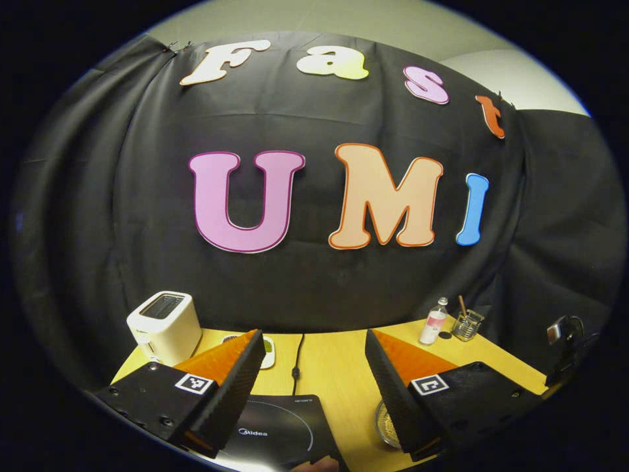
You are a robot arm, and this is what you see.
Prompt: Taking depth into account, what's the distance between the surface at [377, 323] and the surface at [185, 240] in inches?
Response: about 26.0 inches

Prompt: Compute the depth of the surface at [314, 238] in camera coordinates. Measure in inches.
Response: about 20.7 inches

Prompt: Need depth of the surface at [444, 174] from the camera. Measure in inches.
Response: about 21.2 inches

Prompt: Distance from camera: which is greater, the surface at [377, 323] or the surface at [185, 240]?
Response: the surface at [377, 323]

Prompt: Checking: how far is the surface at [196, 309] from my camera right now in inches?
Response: about 20.5 inches

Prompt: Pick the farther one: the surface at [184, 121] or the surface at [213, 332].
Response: the surface at [213, 332]

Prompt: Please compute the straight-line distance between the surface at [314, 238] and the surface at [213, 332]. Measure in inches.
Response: about 17.5 inches

